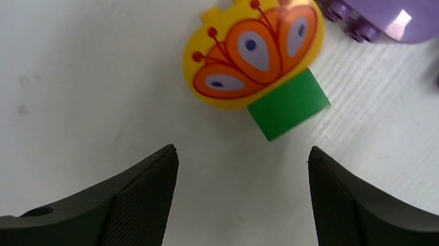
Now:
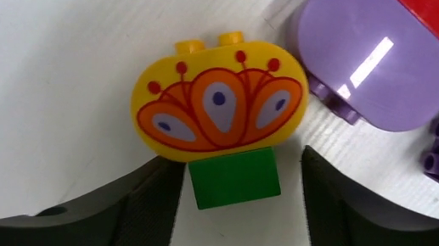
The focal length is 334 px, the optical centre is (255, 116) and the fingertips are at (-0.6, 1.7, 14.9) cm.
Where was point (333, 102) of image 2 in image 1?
[354, 23]
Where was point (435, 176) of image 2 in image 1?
out of view
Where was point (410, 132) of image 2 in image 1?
[428, 56]
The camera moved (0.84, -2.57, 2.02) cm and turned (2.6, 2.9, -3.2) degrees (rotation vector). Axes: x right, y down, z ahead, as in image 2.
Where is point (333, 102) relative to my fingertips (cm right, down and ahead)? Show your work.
In image 1: (354, 23)
Lens distortion: small
With the camera's turn undone = (354, 23) rotated by (-2.6, -2.9, 3.2) degrees = (339, 45)
Parallax in y = 45 - 102 = -57 px
Pixels from centre = 45 - 116 = -71 px
Depth = (focal length · move down - pixels from centre · move ahead) / parallax = (334 · (-2.57) - (-71) · 2.02) / (-57) = (-858.38 - (-143.42)) / (-57) = -714.96 / (-57) = 12.5 cm
Right of the camera = (x - centre x) · depth / focal length = (333 - 255) · 12.5 / 334 = 2.9 cm
Down from the camera = (y - centre y) · depth / focal length = (102 - 116) · 12.5 / 334 = -0.5 cm
Offset = (right, down, depth) - fingertips = (2.9, -0.5, 12.5) - (-0.6, 1.7, 14.9) = (3.5, -2.2, -2.4) cm
Between the fingers? no
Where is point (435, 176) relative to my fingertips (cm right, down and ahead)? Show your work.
In image 1: out of view, so can't triangulate
Depth by eye ≈ 15.1 cm
Right of the camera = (x - centre x) · depth / focal length = (435 - 255) · 15.1 / 334 = 8.1 cm
Down from the camera = (y - centre y) · depth / focal length = (176 - 116) · 15.1 / 334 = 2.7 cm
Offset = (right, down, depth) - fingertips = (8.1, 2.7, 15.1) - (-0.6, 1.7, 14.9) = (8.7, 1.0, 0.2) cm
Between the fingers? no
